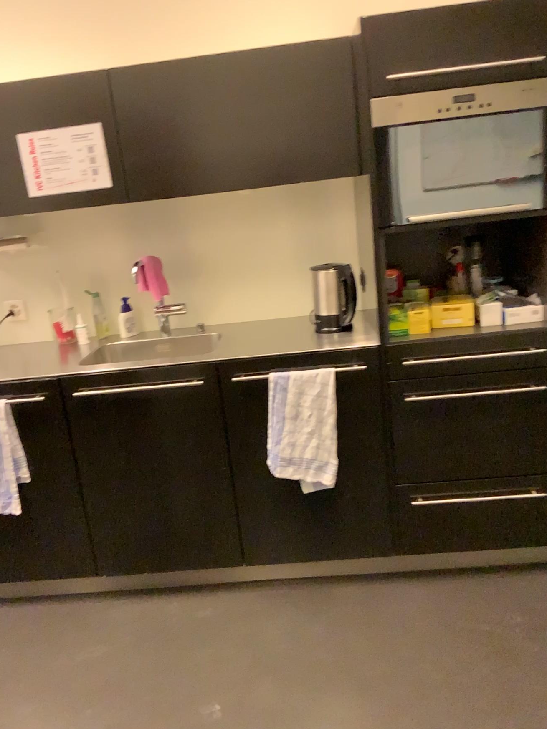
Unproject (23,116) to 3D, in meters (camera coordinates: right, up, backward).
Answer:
(-0.87, 0.87, -2.30)

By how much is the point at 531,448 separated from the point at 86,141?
1863mm

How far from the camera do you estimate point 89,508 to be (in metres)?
2.42

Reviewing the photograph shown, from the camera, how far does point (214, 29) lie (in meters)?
2.51

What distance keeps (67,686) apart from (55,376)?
999mm

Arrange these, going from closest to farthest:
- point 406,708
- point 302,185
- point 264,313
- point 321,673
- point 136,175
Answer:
point 406,708
point 321,673
point 136,175
point 302,185
point 264,313

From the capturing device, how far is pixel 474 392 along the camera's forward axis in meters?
2.22

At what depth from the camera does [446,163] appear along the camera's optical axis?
2.04 m

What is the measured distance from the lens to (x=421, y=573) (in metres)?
2.44

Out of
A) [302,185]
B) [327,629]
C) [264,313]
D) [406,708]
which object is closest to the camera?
[406,708]

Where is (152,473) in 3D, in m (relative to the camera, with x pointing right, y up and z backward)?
(-0.43, -0.39, -2.36)

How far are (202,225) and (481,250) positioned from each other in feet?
3.63

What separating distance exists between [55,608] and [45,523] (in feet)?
1.05

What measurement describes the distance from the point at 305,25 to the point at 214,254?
0.93m

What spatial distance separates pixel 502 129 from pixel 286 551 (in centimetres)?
159

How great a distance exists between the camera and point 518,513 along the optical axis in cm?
234

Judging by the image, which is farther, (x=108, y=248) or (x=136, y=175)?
(x=108, y=248)

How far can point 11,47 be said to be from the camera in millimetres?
2563

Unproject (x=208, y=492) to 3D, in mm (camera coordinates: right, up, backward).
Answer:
(-232, -455, -2370)

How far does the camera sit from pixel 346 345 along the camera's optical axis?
229cm

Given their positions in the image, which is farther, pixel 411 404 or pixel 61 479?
pixel 61 479

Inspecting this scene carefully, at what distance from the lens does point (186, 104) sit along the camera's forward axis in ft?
7.41

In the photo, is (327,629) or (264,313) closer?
(327,629)
